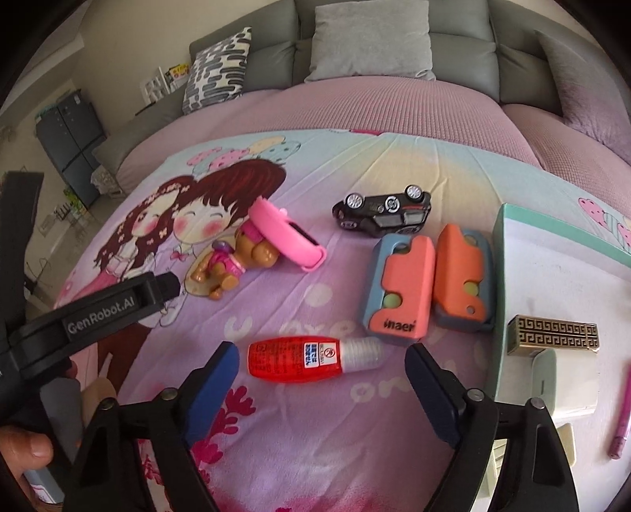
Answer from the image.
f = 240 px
the surface at (409, 177) observed depth	8.3 inches
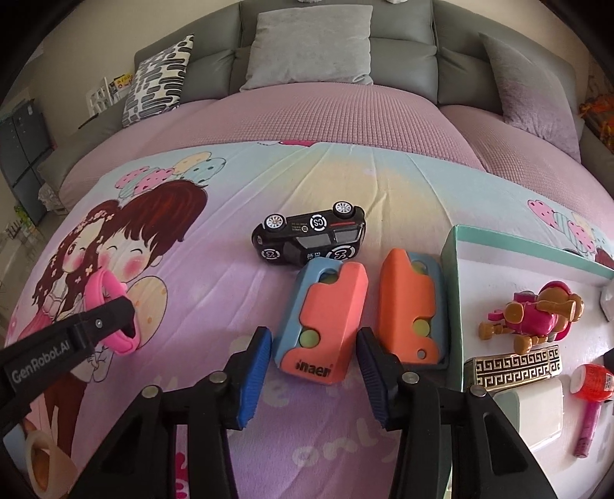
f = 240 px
the surface at (227, 375) observed depth	3.0 inches
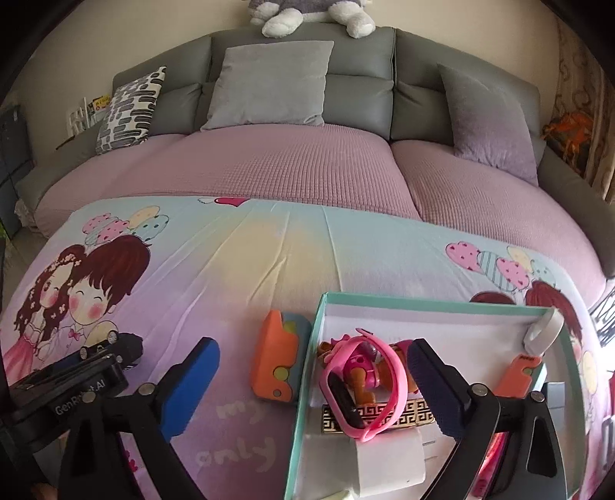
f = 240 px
the surface at (251, 375) observed depth	6.0 inches
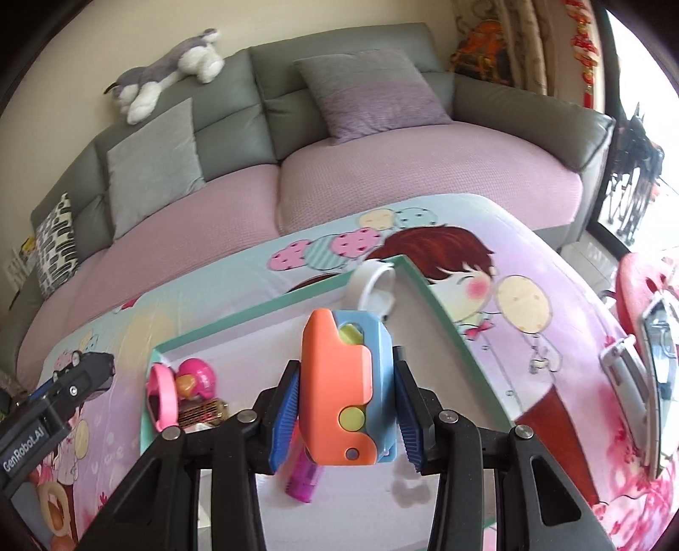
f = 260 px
the surface at (226, 320) observed depth	9.4 inches
